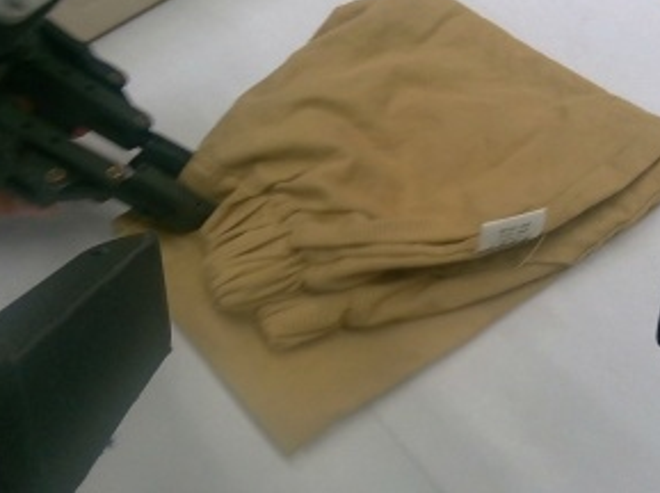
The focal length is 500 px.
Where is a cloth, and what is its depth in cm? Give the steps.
Pixel: (423, 167)
Edge pixels: (183, 330), (557, 64)
Apparent size = √((557 − 183)² + (330 − 64)²) = 459 px
Physical size ≈ 22.5 cm
Depth = focal length × physical size / apparent size = 500 × 22.5 / 459 = 24.5 cm
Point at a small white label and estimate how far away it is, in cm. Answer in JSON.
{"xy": [503, 233], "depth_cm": 18.0}
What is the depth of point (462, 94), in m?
0.251
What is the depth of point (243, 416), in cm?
19.4
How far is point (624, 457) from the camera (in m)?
0.176
